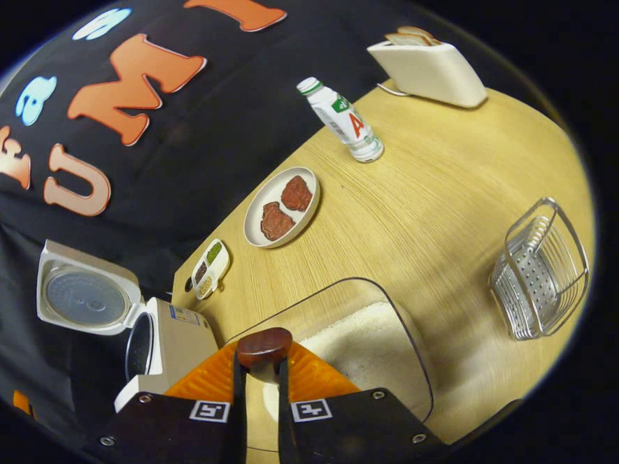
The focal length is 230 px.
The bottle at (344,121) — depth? ~31.1 cm.
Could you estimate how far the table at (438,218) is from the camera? ~25.1 cm.
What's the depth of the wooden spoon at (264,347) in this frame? ~10.2 cm.
